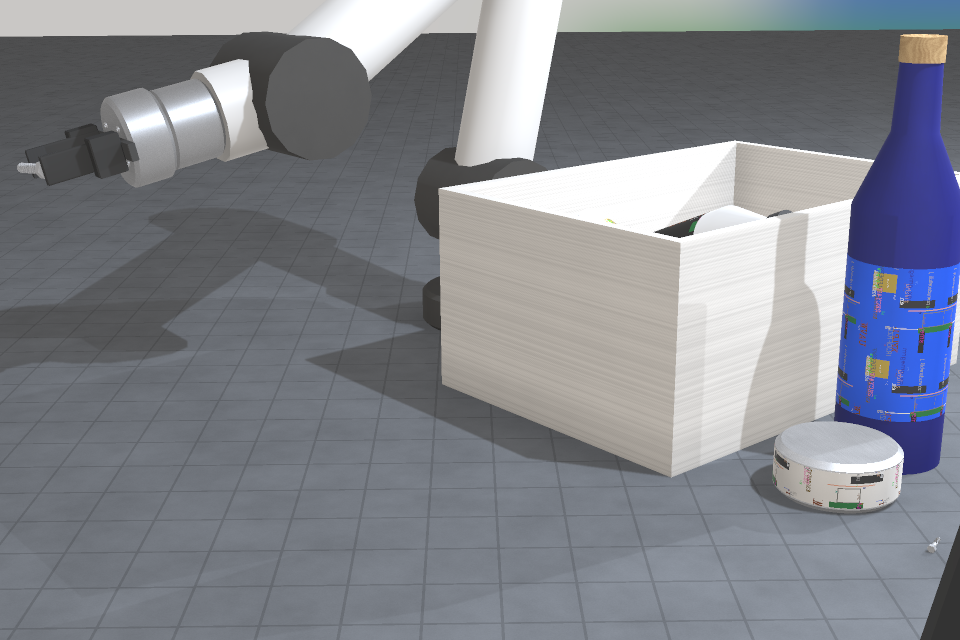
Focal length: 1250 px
- In this picture, how far from the camera is the bottle at x=904, y=271?
- 84.5 centimeters
- In this picture, how far from the camera is the can at x=837, y=467?
- 81.7 centimeters
- In this picture, how far from the camera is the point at x=956, y=159?
- 215.2 centimeters
- In this picture, how far from the camera is the point at x=777, y=411?
- 95.3 centimeters
- In this picture, how far from the camera is the point at x=485, y=349?
- 101.9 centimeters
